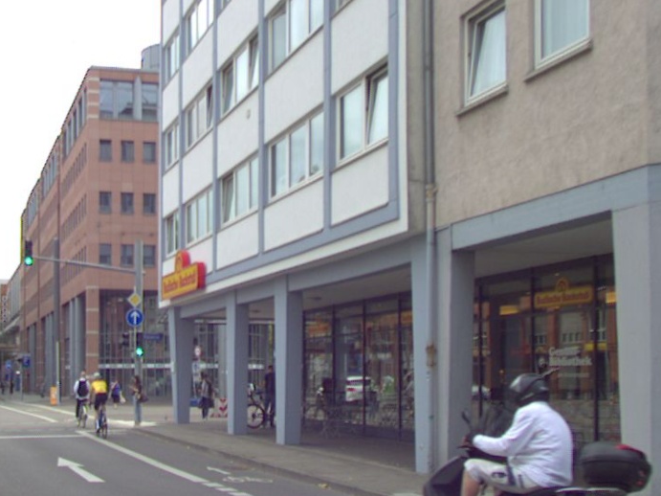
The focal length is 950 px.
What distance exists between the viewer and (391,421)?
24.1 m

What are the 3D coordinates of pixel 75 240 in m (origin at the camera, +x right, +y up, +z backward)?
(-17.10, 0.59, -62.72)

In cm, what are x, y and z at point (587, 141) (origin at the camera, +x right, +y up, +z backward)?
(294, 118, -1223)

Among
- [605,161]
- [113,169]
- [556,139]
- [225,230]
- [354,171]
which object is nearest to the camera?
[605,161]

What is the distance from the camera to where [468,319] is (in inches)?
588

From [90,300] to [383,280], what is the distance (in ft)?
132

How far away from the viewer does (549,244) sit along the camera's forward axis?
600 inches

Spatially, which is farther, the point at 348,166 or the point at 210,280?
the point at 210,280

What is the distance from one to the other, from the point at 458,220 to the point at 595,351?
3.56 meters

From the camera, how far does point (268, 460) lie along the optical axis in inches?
726

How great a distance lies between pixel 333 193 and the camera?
18135mm

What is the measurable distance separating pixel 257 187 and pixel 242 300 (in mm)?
3723

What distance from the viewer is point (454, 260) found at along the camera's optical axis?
15.0m

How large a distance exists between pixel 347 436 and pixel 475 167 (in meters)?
11.2

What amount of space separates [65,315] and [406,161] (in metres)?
58.1

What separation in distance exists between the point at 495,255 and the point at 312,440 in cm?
932

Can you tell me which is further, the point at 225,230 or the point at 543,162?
the point at 225,230

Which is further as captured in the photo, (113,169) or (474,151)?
(113,169)

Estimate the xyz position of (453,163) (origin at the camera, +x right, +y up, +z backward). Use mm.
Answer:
(1753, 1196, -15043)

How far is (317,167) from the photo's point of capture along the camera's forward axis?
66.2ft

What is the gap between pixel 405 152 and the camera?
15.6 meters

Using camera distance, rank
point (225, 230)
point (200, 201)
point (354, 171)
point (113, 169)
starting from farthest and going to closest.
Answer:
point (113, 169), point (200, 201), point (225, 230), point (354, 171)

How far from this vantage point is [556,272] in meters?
17.6
